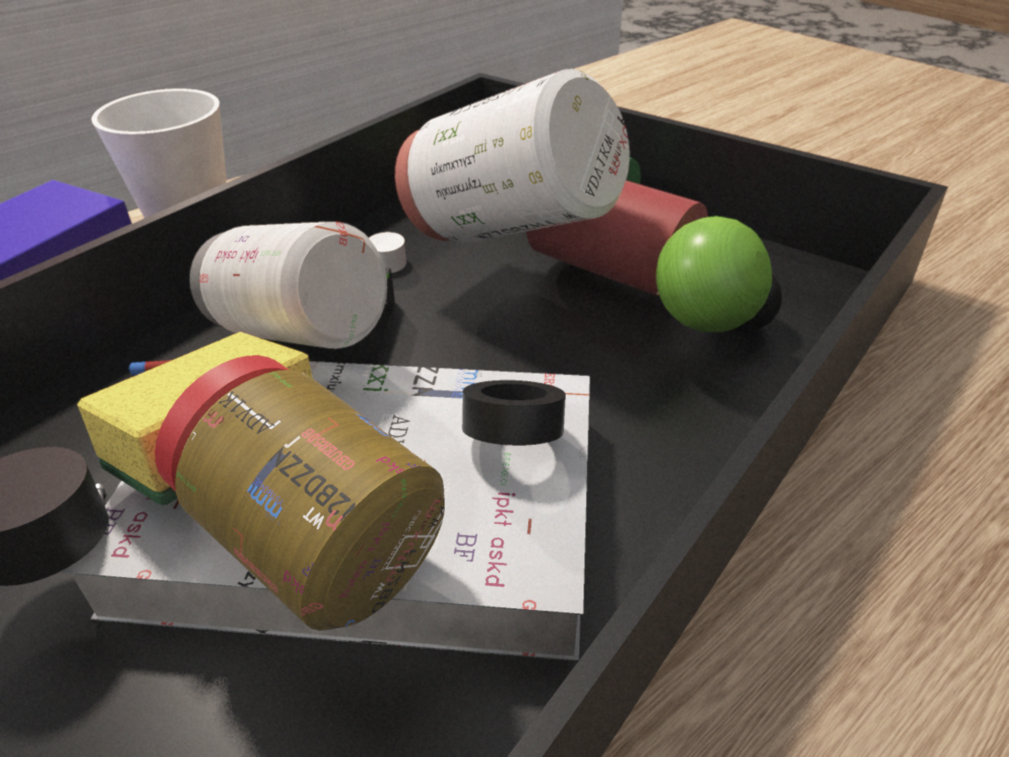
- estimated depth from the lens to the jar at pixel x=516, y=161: 428 millimeters
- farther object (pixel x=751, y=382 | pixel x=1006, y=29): pixel x=1006, y=29
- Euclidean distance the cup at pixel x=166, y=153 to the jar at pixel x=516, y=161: 296 millimeters
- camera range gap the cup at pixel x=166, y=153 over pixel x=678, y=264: 130 millimeters
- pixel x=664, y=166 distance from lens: 627 millimeters
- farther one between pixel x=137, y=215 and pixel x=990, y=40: pixel x=990, y=40
